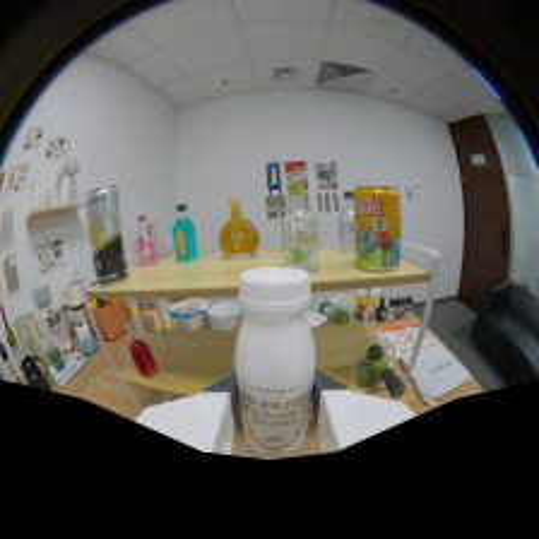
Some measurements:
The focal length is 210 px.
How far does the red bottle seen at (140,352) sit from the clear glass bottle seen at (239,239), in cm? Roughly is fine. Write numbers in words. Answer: Twenty-four centimetres
